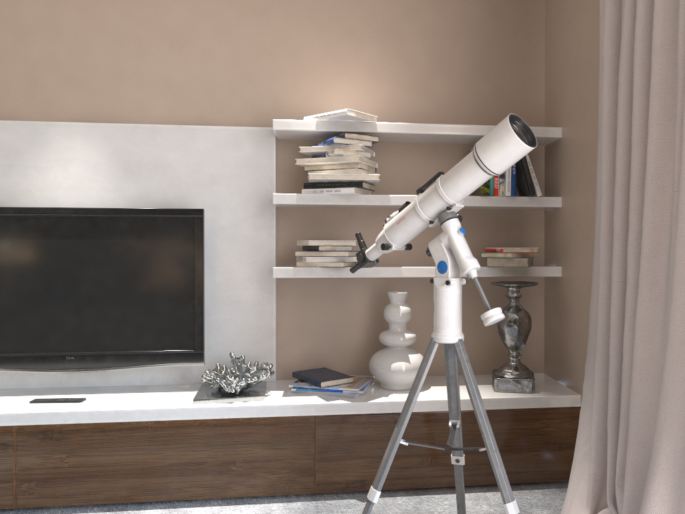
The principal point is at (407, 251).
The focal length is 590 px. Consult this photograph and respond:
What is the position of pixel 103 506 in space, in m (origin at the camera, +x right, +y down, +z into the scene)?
(-1.20, 1.01, 2.32)

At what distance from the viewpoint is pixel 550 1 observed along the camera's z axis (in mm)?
2913

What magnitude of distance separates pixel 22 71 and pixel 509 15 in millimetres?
2313

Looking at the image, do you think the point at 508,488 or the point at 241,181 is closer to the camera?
the point at 508,488

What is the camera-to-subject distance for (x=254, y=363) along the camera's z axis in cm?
265

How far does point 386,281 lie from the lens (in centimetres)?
289

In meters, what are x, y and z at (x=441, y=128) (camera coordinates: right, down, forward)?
(0.16, -0.56, 2.69)

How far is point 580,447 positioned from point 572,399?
0.46 metres

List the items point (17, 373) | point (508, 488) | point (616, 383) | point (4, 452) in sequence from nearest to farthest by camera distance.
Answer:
point (508, 488) < point (616, 383) < point (4, 452) < point (17, 373)

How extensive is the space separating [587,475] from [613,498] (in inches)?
7.6

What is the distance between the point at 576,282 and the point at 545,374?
2.00ft

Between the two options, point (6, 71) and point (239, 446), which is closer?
point (239, 446)

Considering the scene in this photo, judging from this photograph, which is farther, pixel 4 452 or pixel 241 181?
pixel 241 181

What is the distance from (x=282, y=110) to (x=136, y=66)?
69cm

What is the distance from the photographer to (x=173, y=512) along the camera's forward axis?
89.6 inches

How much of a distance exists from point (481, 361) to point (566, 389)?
18.2 inches

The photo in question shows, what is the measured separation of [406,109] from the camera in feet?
9.51

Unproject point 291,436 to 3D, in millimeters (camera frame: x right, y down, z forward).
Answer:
(-470, 755, 2395)

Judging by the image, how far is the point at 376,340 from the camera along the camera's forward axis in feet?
9.48

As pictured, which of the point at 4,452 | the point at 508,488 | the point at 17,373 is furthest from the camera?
the point at 17,373

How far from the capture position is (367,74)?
287 cm

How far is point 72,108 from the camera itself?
8.87 feet

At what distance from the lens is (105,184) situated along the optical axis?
268 centimetres
